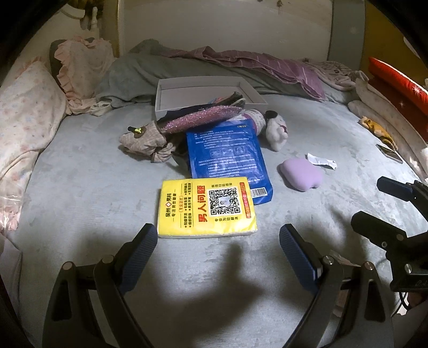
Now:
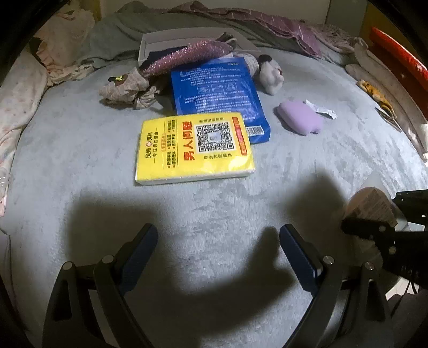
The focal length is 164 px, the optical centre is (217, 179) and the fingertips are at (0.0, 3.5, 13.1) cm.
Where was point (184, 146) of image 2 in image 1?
[199, 208]
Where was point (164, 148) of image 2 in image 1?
[182, 209]
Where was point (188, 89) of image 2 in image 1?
[202, 152]
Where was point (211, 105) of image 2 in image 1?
[222, 169]
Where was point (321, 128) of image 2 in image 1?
[320, 181]
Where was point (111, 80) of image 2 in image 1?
[130, 130]
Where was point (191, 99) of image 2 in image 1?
[204, 162]
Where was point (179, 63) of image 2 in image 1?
[194, 126]
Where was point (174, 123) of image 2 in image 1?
[189, 186]
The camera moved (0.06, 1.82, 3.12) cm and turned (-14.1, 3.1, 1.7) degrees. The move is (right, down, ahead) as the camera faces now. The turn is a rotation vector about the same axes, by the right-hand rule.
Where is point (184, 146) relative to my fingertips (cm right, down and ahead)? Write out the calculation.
Same point in image 1: (199, 208)
Lens distortion: too large to triangulate
Estimated depth ≈ 13.9 cm
Right of the camera = (x - centre x) × depth / focal length = (184 - 217) × 13.9 / 164 = -2.8 cm
Down from the camera = (y - centre y) × depth / focal length = (146 - 179) × 13.9 / 164 = -2.8 cm
Offset = (right, down, depth) - fingertips = (-2.8, -2.8, 13.9) - (0.0, 3.5, 13.1) = (-2.8, -6.3, 0.8) cm
Would the fingertips close on that exact spot? no
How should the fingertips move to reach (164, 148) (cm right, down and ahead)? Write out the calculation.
Same point in image 1: (182, 209)
Lens distortion: too large to triangulate
Estimated depth ≈ 13.5 cm
Right of the camera ≈ -4.5 cm
Down from the camera ≈ -2.7 cm
Offset = (right, down, depth) - fingertips = (-4.5, -2.7, 13.5) - (0.0, 3.5, 13.1) = (-4.5, -6.2, 0.4) cm
Would the fingertips close on that exact spot? no
